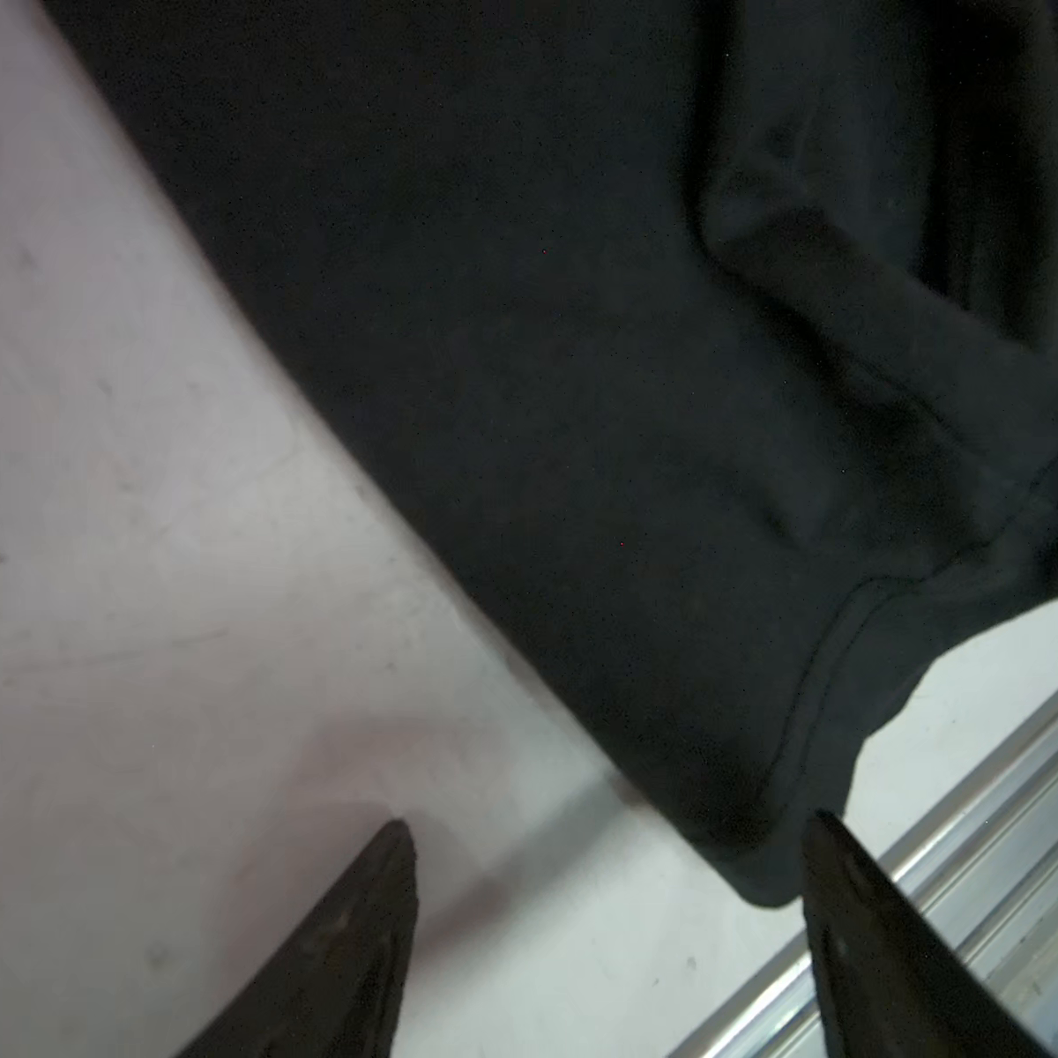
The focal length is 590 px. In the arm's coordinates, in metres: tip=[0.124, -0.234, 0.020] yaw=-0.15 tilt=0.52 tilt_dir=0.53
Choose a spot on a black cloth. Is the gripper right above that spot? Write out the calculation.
Black cloth: at (756, 310)
Spot straight below the gripper: (559, 809)
Offset right in the picture ≈ 0.028 m
Offset up in the picture ≈ 0.081 m
Picture right, in the arm's axes = (cos(yaw), sin(yaw)) = (cos(-0.15), sin(-0.15)) = (0.989, -0.149)
Picture up, in the arm's axes = (-sin(yaw), cos(yaw)) = (0.149, 0.989)
Move = offset right · picture right + offset up · picture up = 0.028 · (0.989, -0.149) + 0.081 · (0.149, 0.989) = (0.040, 0.076) m
New position = tip + move = (0.124, -0.234) + (0.040, 0.076) = (0.164, -0.158) m
Length of the move = √(0.040² + 0.076²) = 0.086 m
Lined up (within 0.02 m)? 0.086 ≥ 0.02, so no
